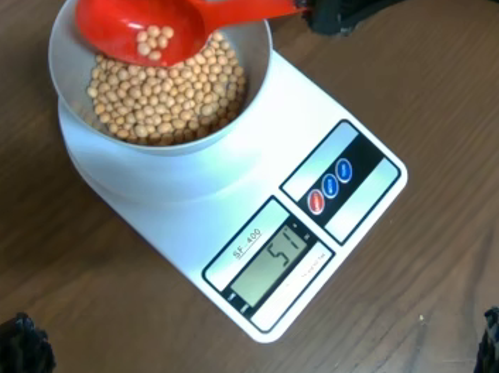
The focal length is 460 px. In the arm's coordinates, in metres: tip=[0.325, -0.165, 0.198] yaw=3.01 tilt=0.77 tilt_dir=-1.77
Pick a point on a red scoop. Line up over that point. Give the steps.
Red scoop: pixel (142, 4)
Going straight down, the gripper lands at: (241, 336)
Offset right in the image ≈ -0.060 m
Offset up in the image ≈ 0.170 m
Image right, in the arm's axes = (cos(yaw), sin(yaw)) = (cos(3.01), sin(3.01)) = (-0.991, 0.131)
Image up, in the arm's axes = (-sin(yaw), cos(yaw)) = (-0.131, -0.991)
Move = offset right · image right + offset up · image up = -0.060 · (-0.991, 0.131) + 0.170 · (-0.131, -0.991) = (0.037, -0.176) m
Target = tip + move = (0.325, -0.165) + (0.037, -0.176) = (0.362, -0.341) m
Distance to move = √(0.037² + (-0.176)²) = 0.180 m
Lined up already (within 0.02 m)? 0.180 ≥ 0.02, so no
